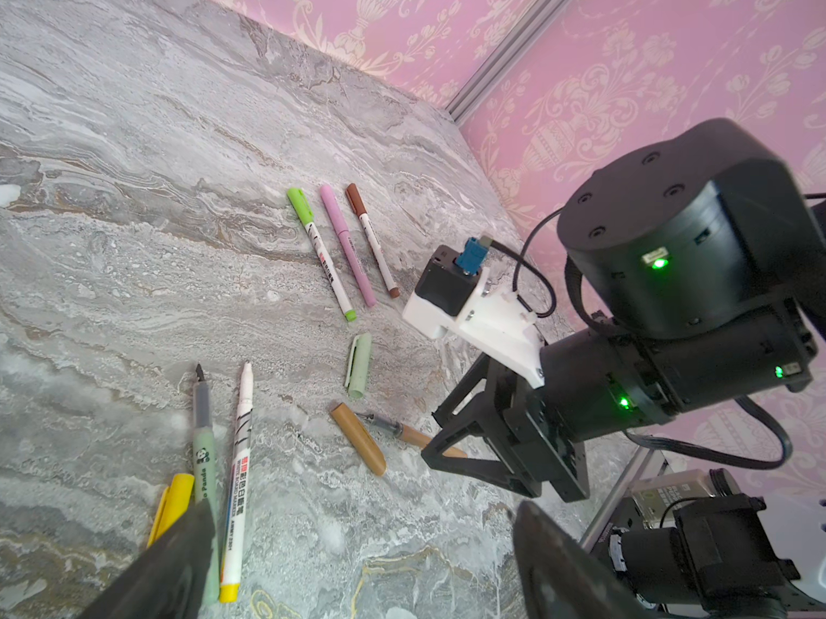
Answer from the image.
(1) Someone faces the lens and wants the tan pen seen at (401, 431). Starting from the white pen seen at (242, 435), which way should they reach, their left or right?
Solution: left
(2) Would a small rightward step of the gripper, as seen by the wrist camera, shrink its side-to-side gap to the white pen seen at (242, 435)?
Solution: no
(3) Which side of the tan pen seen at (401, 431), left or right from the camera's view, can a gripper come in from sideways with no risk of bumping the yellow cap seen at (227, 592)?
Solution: right
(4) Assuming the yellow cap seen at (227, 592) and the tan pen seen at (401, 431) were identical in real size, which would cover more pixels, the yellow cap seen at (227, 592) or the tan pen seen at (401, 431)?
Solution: the yellow cap
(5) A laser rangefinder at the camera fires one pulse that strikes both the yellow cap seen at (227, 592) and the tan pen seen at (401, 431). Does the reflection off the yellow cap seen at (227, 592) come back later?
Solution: no
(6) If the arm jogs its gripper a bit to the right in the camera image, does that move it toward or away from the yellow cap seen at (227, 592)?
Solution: away from
